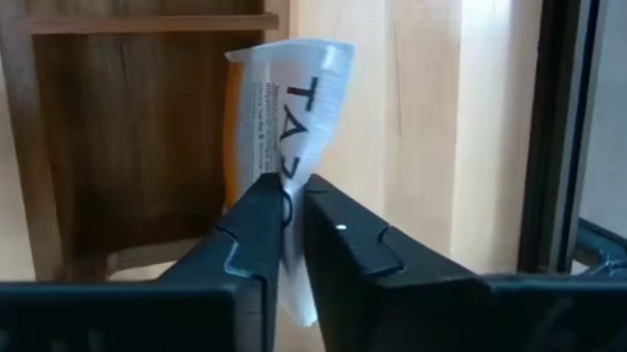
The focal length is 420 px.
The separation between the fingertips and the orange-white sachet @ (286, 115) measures 2.4cm.
